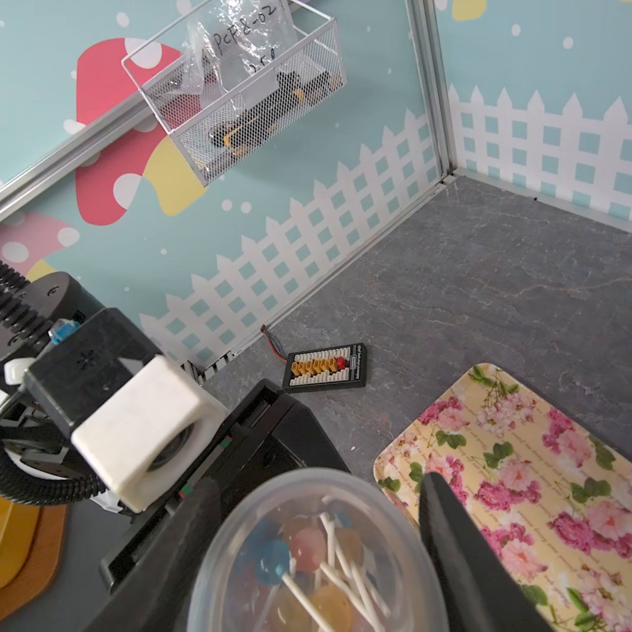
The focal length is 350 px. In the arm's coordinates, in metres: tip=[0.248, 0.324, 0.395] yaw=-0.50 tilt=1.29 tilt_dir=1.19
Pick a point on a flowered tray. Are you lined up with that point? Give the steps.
Flowered tray: at (620, 560)
Spot straight below the gripper: (313, 508)
Offset right in the image ~ 0.149 m
Offset up in the image ~ 0.051 m (as if seen from straight overhead; perspective puts the point's pixel below the landing spot)
Image right, in the arm's axes = (cos(yaw), sin(yaw)) = (cos(-0.50), sin(-0.50)) = (0.878, -0.479)
Image up, in the arm's axes = (-sin(yaw), cos(yaw)) = (0.479, 0.878)
Move = offset right * image right + offset up * image up = 0.149 * (0.878, -0.479) + 0.051 * (0.479, 0.878) = (0.155, -0.027) m
Target = tip + move = (0.248, 0.324) + (0.155, -0.027) = (0.403, 0.297) m
Length of the move = sqrt(0.155**2 + (-0.027)**2) = 0.157 m
Lined up (within 0.02 m)? 0.157 >= 0.02, so no
